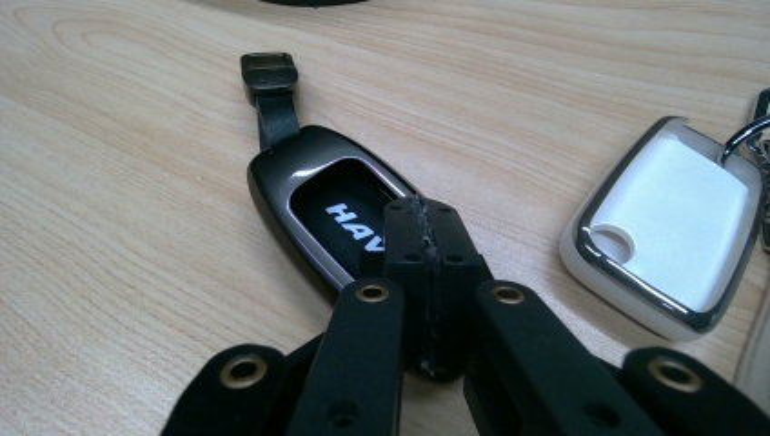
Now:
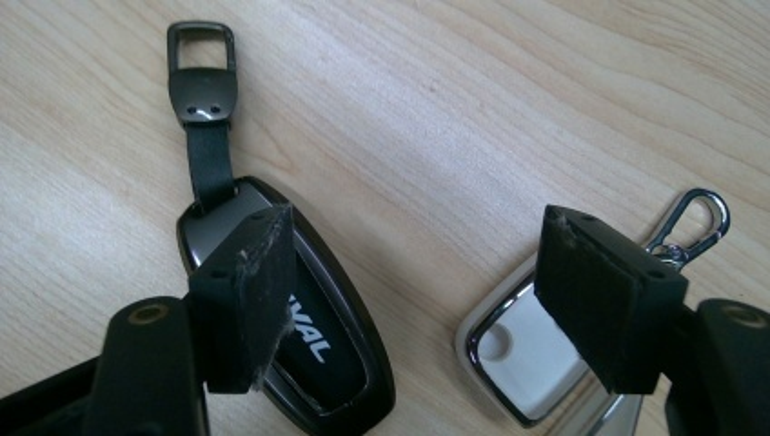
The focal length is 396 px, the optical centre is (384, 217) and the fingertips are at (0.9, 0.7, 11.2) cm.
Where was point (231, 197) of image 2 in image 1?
[298, 139]
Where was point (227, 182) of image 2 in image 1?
[294, 132]
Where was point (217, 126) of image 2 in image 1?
[282, 94]
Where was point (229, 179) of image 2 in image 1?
[295, 129]
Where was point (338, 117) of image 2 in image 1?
[386, 98]
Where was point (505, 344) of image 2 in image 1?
[625, 245]
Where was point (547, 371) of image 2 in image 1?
[699, 262]
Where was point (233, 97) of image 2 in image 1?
[294, 78]
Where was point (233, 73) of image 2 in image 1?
[293, 66]
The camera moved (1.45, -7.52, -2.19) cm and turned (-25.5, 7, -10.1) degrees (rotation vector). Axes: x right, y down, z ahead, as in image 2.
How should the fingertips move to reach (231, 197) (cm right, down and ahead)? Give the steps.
In image 1: (298, 139)
Lens distortion: small
With the camera's turn undone = (298, 139) rotated by (25.5, -7, 10.1) degrees = (256, -110)
Disparity in y = -110 − 197 = -307 px
Pixels from centre = -110 − 217 = -327 px
Depth = (focal length × move down − pixels from centre × move ahead) ÷ disparity = (396 × (-7.52) − (-327) × (-2.19)) ÷ (-307) = (-2977.92 − 716.13) ÷ (-307) = -3694.05 ÷ (-307) = 12.0 cm
Right of the camera = (x − centre x) × depth ÷ focal length = (231 − 384) × 12.0 ÷ 396 = -4.6 cm
Down from the camera = (y − centre y) × depth ÷ focal length = (197 − 217) × 12.0 ÷ 396 = -0.6 cm
From the fingertips = (right, down, depth) − fingertips = (-4.6, -0.6, 12.0) − (0.9, 0.7, 11.2) = (-5.5, -1.3, 0.8) cm
Is that point where the fingertips would close? no
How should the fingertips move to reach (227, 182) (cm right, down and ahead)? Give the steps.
In image 1: (294, 132)
Lens distortion: small
With the camera's turn undone = (294, 132) rotated by (25.5, -7, 10.1) degrees = (251, -122)
Disparity in y = -122 − 182 = -304 px
Pixels from centre = -122 − 217 = -339 px
Depth = (focal length × move down − pixels from centre × move ahead) ÷ disparity = (396 × (-7.52) − (-339) × (-2.19)) ÷ (-304) = (-2977.92 − 742.41) ÷ (-304) = -3720.33 ÷ (-304) = 12.2 cm
Right of the camera = (x − centre x) × depth ÷ focal length = (227 − 384) × 12.2 ÷ 396 = -4.8 cm
Down from the camera = (y − centre y) × depth ÷ focal length = (182 − 217) × 12.2 ÷ 396 = -1.1 cm
From the fingertips = (right, down, depth) − fingertips = (-4.8, -1.1, 12.2) − (0.9, 0.7, 11.2) = (-5.7, -1.8, 1.0) cm
Is that point where the fingertips would close? no
